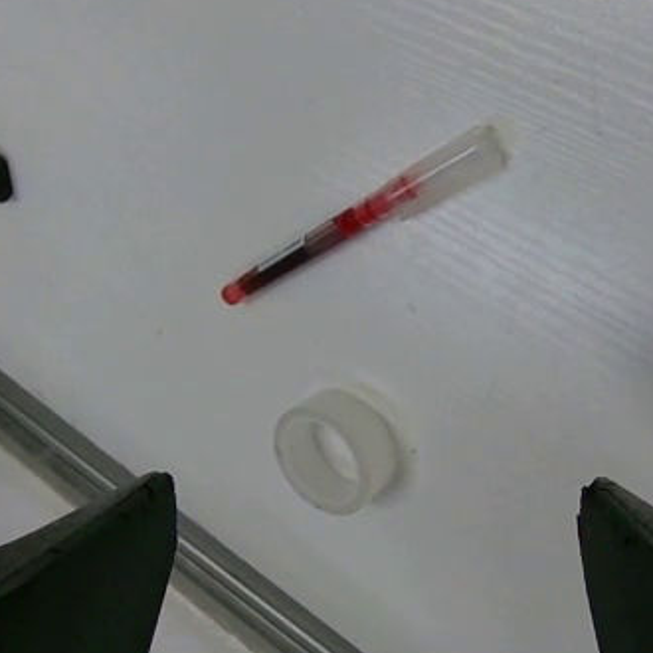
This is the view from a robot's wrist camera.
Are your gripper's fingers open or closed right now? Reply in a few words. They are open.
From the tips of the fingers, how far forward along the approach axis is the red pen at pixel <361, 216>? Tell me briefly. About 14.2 centimeters, forward only.
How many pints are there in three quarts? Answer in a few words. Six pints
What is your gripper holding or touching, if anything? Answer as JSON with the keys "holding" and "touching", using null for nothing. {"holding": null, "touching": null}
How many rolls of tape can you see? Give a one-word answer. One
